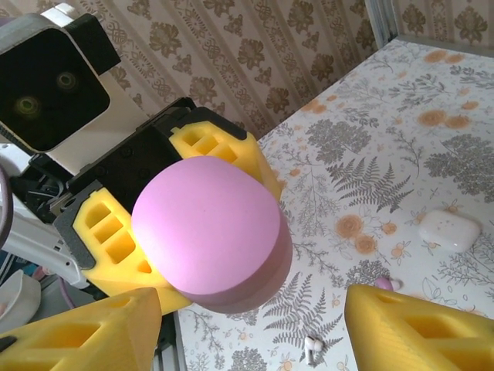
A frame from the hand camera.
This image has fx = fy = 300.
1. In the wrist camera image, what side-to-side and up-down translation aligns the tool tip with the white earbud at (312, 344)? Give it in millimetres. Answer in JSON. Positive means right and down.
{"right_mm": 78, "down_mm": 259}
2. Would the white earbud at (312, 344) remain out ahead of the end effector after it moves 73 mm forward? Answer in JSON.
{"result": true}
